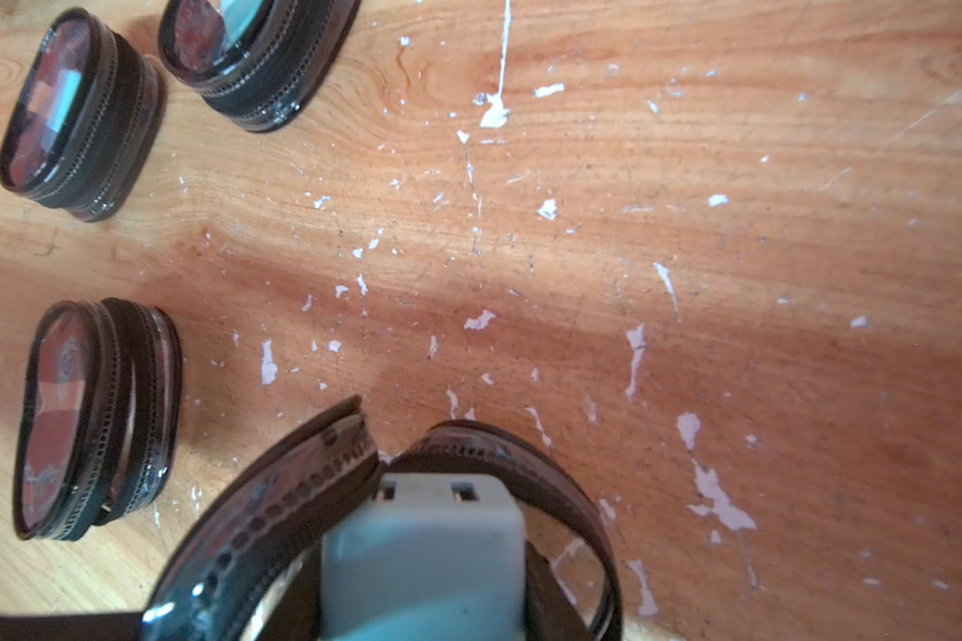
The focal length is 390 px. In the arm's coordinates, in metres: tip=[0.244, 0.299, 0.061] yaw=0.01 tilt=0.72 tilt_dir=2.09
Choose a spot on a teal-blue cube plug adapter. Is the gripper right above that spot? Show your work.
Teal-blue cube plug adapter: at (423, 545)
Where the gripper would land: (427, 563)
Error right in the image ≈ 0.009 m
Error up in the image ≈ 0.012 m
Image right, in the arm's axes = (cos(yaw), sin(yaw)) = (cos(0.01), sin(0.01)) = (1.000, 0.010)
Image up, in the arm's axes = (-sin(yaw), cos(yaw)) = (-0.010, 1.000)
Move = error right × image right + error up × image up = 0.009 × (1.000, 0.010) + 0.012 × (-0.010, 1.000) = (0.009, 0.012) m
Goal = tip + move = (0.244, 0.299) + (0.009, 0.012) = (0.253, 0.311) m
Length of the move = √(0.009² + 0.012²) = 0.015 m
Lined up (within 0.02 m)? 0.015 < 0.02, so yes
